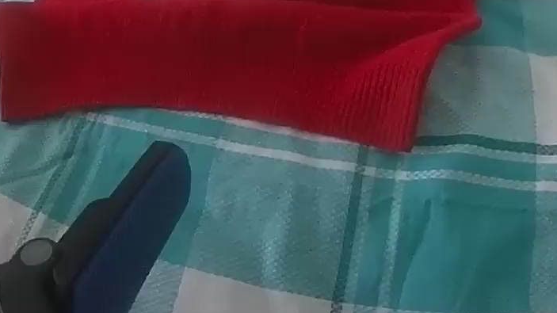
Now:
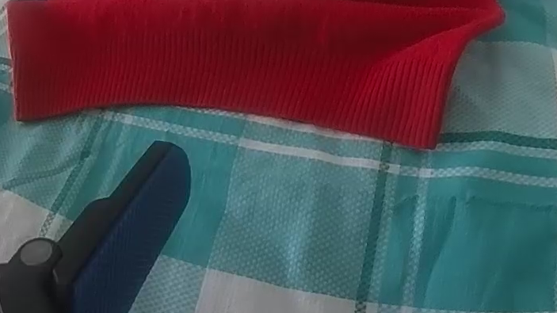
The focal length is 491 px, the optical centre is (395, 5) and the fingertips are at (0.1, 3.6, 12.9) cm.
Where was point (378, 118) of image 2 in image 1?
[354, 121]
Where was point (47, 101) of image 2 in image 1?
[31, 102]
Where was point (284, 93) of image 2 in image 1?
[262, 95]
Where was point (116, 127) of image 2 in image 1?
[98, 128]
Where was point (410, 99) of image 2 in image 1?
[386, 102]
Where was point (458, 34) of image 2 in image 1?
[435, 38]
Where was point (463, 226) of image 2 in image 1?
[437, 228]
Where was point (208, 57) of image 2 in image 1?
[188, 60]
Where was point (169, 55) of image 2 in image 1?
[149, 57]
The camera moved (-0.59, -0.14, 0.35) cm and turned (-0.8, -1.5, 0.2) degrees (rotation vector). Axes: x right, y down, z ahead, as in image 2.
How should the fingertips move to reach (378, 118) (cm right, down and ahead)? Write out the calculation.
Match in image 1: (354, 121)
Lens distortion: small
Corrected for the turn = (354, 121) rotated by (0.8, 1.5, -0.2) degrees = (367, 114)
Parallax in x = 367 - 378 = -11 px
Pixels from centre = 367 - 395 = -28 px
Depth = (focal length * move right - pixels from centre * move ahead) / parallax = (491 * (-0.59) - (-28) * 0.35) / (-11) = (-289.69 - (-9.8)) / (-11) = -279.89 / (-11) = 25.4 cm
Right of the camera = (x - centre x) * depth / focal length = (378 - 395) * 25.4 / 491 = -0.9 cm
Down from the camera = (y - centre y) * depth / focal length = (118 - 5) * 25.4 / 491 = 5.8 cm
From the fingertips = (right, down, depth) - fingertips = (-0.9, 5.8, 25.4) - (0.1, 3.6, 12.9) = (-1.0, 2.2, 12.5) cm
If I closed now, would that point be between the fingertips? no
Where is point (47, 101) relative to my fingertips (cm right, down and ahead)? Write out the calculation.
Match in image 1: (31, 102)
Lens distortion: too large to triangulate
Depth by eye ≈ 25.2 cm
Right of the camera ≈ -22.3 cm
Down from the camera ≈ 6.2 cm
From the fingertips = (right, down, depth) - fingertips = (-22.3, 6.2, 25.2) - (0.1, 3.6, 12.9) = (-22.4, 2.6, 12.3) cm
If I closed now, would that point be between the fingertips? no
